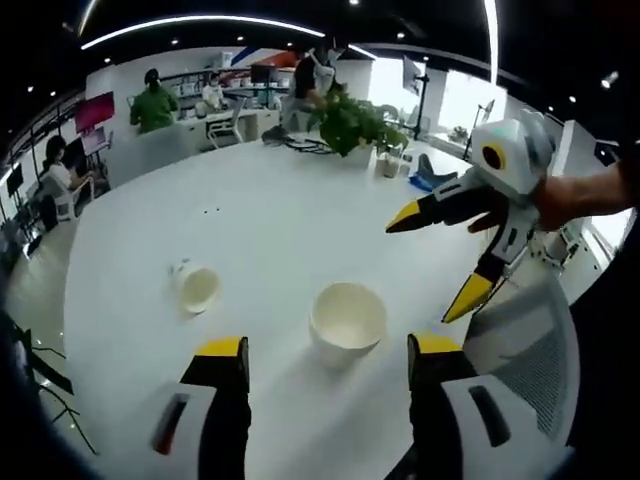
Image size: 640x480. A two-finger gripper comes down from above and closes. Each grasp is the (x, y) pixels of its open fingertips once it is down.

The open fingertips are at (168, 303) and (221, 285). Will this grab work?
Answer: No

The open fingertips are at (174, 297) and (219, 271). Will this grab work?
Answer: Yes

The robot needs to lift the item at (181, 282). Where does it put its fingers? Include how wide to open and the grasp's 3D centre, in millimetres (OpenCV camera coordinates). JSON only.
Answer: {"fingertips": [[170, 290], [221, 272]], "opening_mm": 89, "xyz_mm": [-194, 61, 270]}

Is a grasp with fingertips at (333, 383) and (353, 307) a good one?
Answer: No

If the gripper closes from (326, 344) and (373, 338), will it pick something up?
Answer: No

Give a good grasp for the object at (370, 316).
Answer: [[304, 315], [381, 343]]

